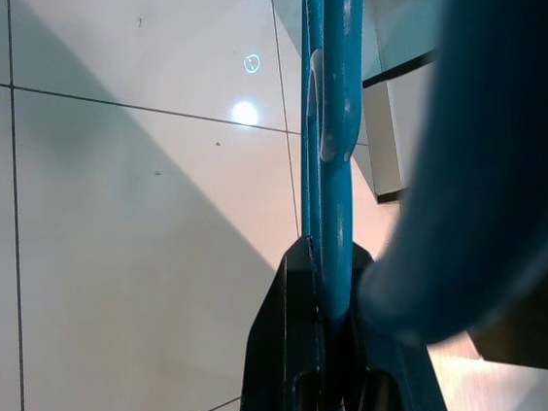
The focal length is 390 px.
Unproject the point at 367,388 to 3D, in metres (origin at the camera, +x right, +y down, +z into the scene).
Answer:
(0.015, 0.029, 0.065)

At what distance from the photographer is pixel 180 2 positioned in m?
0.826

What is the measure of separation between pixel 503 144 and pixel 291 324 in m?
0.045

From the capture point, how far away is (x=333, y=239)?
2.81 inches

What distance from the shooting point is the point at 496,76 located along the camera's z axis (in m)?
0.059

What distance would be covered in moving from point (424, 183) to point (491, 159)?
0.011 meters

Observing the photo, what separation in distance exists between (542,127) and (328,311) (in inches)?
1.79

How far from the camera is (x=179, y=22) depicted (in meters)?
0.820

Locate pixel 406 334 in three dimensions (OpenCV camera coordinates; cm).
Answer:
(2.4, 2.3, 7.1)

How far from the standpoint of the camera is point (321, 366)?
0.213 ft

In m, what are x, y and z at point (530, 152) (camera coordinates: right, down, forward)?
(0.040, -0.008, 0.060)

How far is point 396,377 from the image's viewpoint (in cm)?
6.4

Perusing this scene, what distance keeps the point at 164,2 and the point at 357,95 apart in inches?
34.33

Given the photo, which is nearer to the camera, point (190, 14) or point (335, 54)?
point (335, 54)

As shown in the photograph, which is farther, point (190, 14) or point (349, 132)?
point (190, 14)

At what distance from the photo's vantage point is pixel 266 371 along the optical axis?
2.57 inches

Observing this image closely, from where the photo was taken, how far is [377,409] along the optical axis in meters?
0.065

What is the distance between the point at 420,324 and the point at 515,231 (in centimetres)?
2.2

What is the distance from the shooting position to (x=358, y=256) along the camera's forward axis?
0.263 feet

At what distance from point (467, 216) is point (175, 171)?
29.86 inches

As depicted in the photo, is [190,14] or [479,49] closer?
[479,49]
